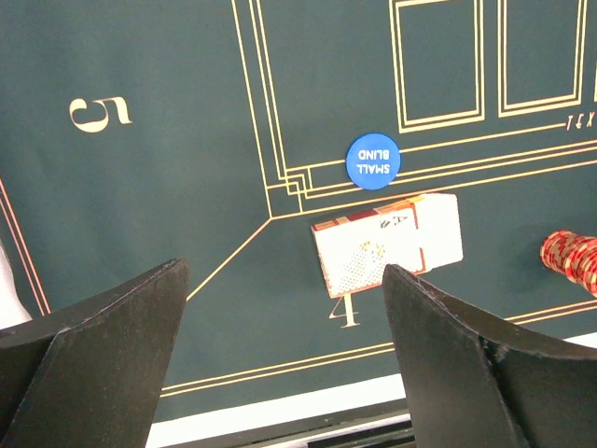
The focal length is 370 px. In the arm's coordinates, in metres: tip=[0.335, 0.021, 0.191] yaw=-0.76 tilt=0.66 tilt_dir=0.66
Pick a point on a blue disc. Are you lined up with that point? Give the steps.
Blue disc: at (374, 154)
Spot straight below the gripper: (271, 199)
Error right in the image: about 0.089 m
Error up in the image: about 0.039 m
Image right, in the arm's axes = (cos(yaw), sin(yaw)) = (cos(-0.76), sin(-0.76)) = (0.725, -0.689)
Image up, in the arm's axes = (-sin(yaw), cos(yaw)) = (0.689, 0.725)
Move = error right * image right + error up * image up = 0.089 * (0.725, -0.689) + 0.039 * (0.689, 0.725) = (0.091, -0.033) m
New position = tip + move = (0.335, 0.021) + (0.091, -0.033) = (0.426, -0.012) m
Length of the move = sqrt(0.091^2 + (-0.033)^2) = 0.097 m
Lined up (within 0.02 m)? 0.097 >= 0.02, so no
